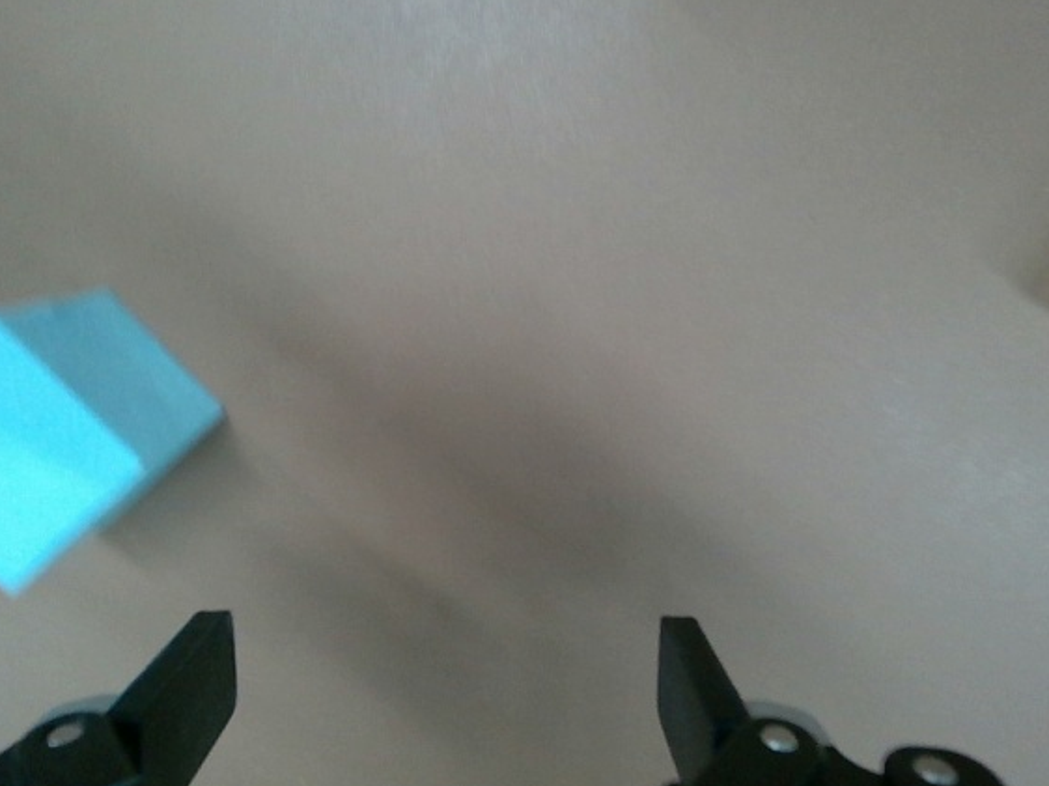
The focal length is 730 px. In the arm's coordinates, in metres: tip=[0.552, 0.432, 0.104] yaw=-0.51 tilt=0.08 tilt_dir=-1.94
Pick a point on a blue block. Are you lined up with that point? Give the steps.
Blue block: at (55, 411)
Where the gripper would land: (466, 472)
Error right in the image ≈ -0.112 m
Error up in the image ≈ 0.042 m
Image right, in the arm's axes = (cos(yaw), sin(yaw)) = (cos(-0.51), sin(-0.51)) = (0.873, -0.488)
Image up, in the arm's axes = (-sin(yaw), cos(yaw)) = (0.488, 0.873)
Move = error right · image right + error up · image up = -0.112 · (0.873, -0.488) + 0.042 · (0.488, 0.873) = (-0.077, 0.091) m
Goal = tip + move = (0.552, 0.432) + (-0.077, 0.091) = (0.475, 0.523) m
Distance to move = √((-0.077)² + 0.091²) = 0.119 m
Lined up (within 0.02 m)? 0.119 ≥ 0.02, so no
